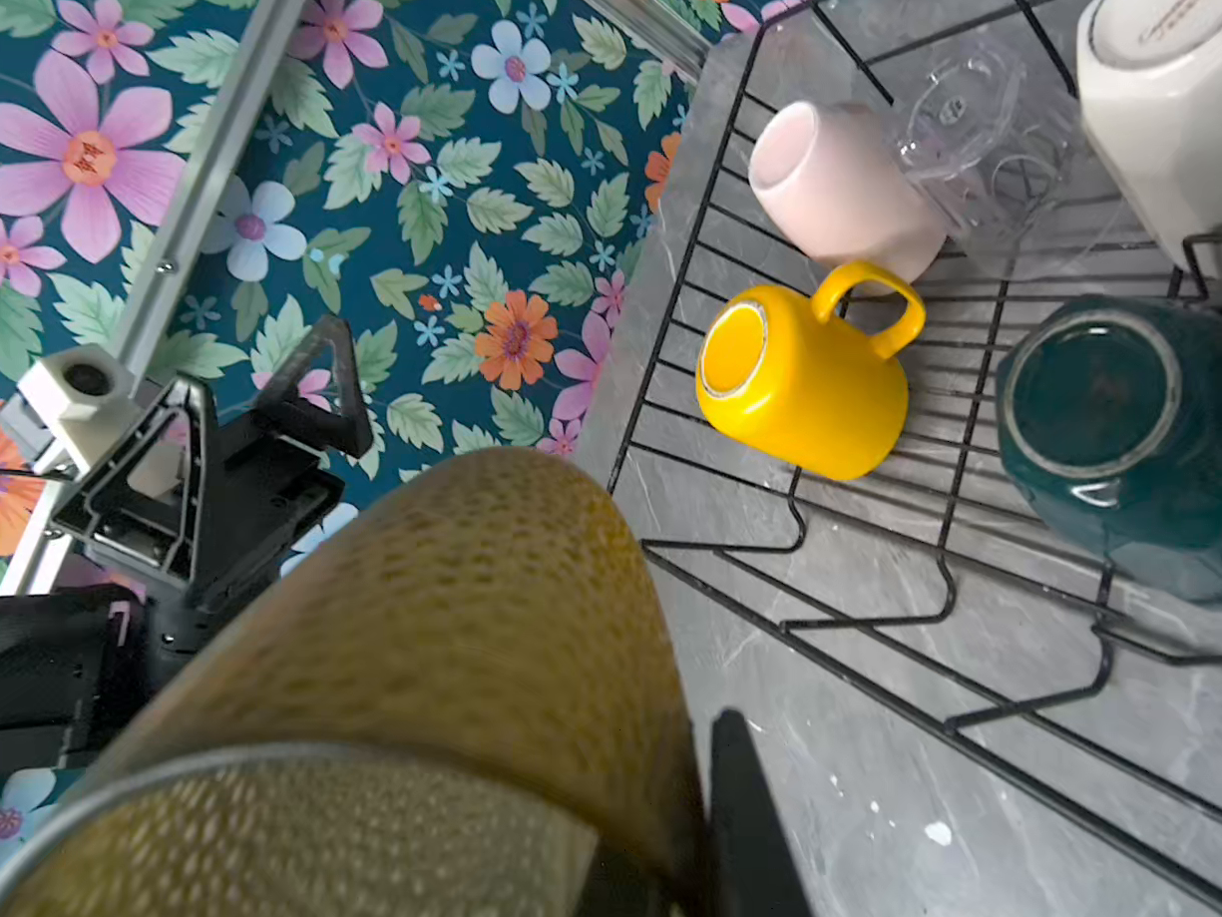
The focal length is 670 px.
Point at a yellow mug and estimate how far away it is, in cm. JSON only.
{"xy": [803, 384], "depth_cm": 33.5}
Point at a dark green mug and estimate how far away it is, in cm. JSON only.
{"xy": [1169, 459], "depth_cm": 17.4}
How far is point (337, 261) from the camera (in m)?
0.650
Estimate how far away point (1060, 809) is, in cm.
18.6
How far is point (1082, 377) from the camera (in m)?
0.195
